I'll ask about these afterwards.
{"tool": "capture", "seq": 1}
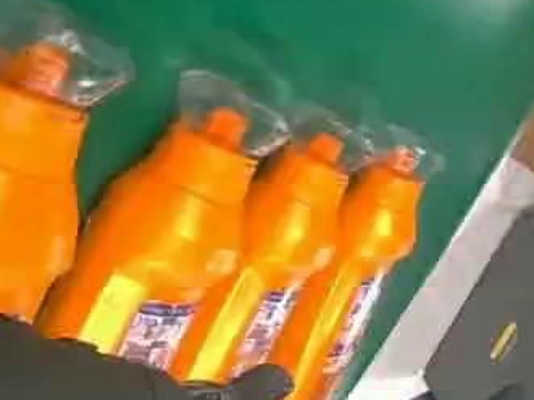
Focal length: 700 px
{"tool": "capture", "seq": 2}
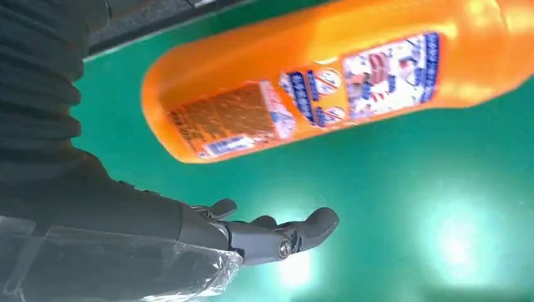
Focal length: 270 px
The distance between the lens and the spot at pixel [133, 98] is 258 millimetres.
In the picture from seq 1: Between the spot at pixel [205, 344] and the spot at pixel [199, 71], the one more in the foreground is the spot at pixel [199, 71].
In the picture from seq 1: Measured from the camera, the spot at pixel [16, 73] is 263 millimetres away.
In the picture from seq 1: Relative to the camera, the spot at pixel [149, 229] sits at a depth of 344 millimetres.
